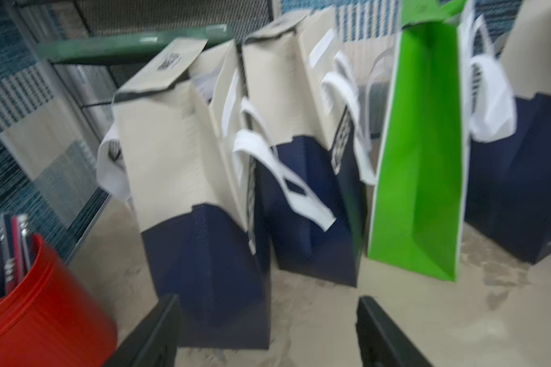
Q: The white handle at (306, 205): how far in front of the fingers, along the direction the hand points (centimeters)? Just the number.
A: 13.4
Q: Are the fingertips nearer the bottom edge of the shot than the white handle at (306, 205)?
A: yes
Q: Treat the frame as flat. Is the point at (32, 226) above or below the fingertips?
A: above
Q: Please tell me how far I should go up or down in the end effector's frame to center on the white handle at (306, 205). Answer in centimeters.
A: 5.6 down
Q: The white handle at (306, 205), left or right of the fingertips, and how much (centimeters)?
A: 3.1 to the right
